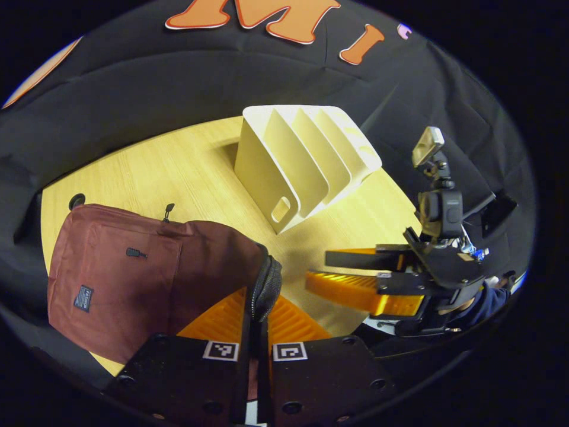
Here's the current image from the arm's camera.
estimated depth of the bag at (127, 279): 0.187 metres.
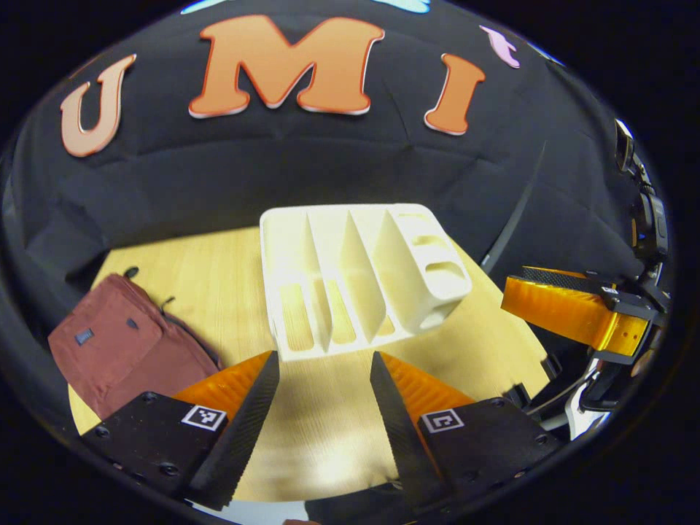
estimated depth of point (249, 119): 0.351 metres.
